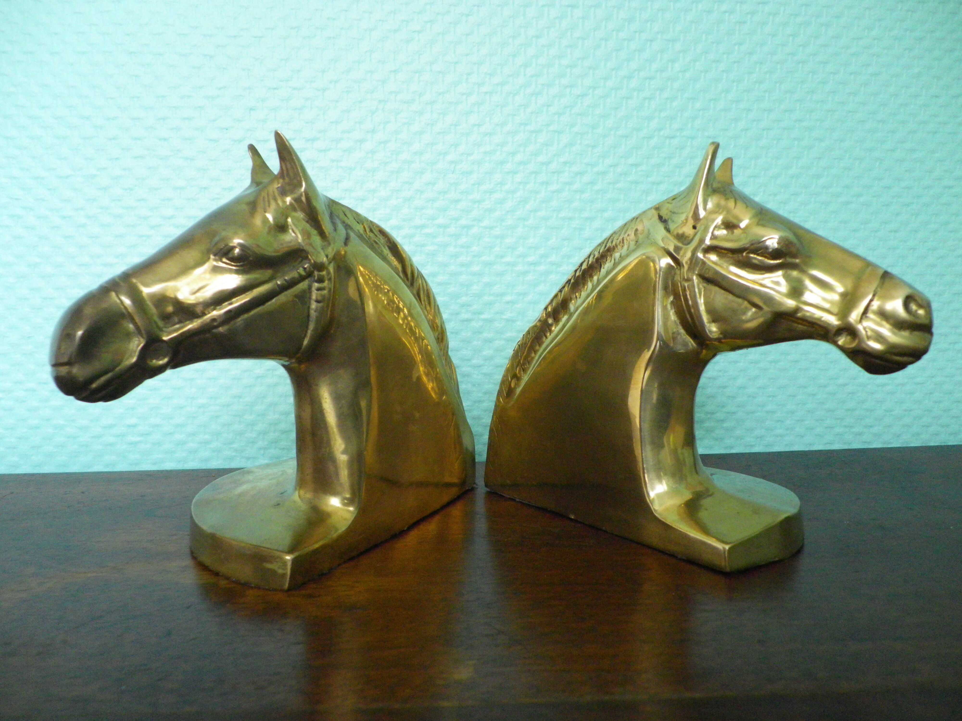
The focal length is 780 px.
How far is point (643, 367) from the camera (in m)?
0.303
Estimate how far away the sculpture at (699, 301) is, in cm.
35.1
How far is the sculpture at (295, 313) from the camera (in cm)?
33.2
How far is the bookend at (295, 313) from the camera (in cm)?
33.2
